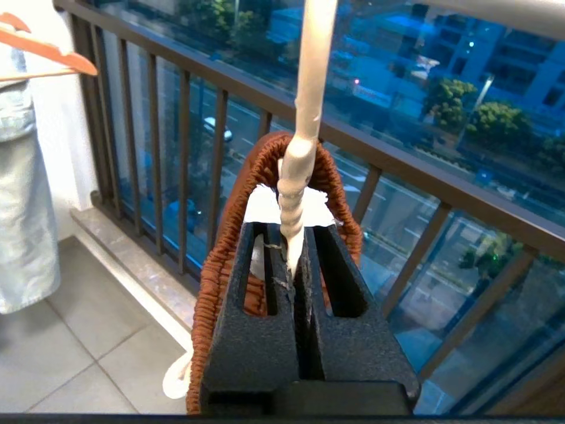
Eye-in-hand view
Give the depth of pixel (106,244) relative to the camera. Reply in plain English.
It's roughly 1494 mm from the lens.

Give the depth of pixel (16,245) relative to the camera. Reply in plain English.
It's roughly 941 mm from the lens.

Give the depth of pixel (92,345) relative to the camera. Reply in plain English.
It's roughly 1447 mm from the lens.

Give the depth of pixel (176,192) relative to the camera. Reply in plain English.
It's roughly 1205 mm from the lens.

